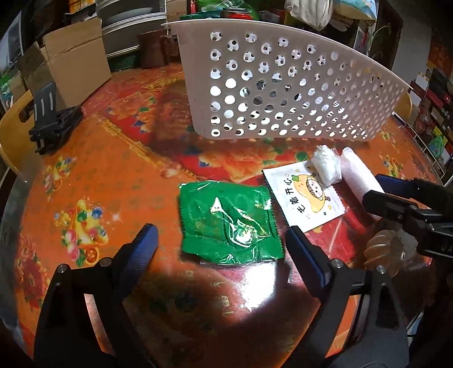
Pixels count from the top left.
estimated width of the crinkled green foil packet at (229, 224) ... 6.8 centimeters
depth at the crinkled green foil packet at (229, 224) ... 11.6 centimeters
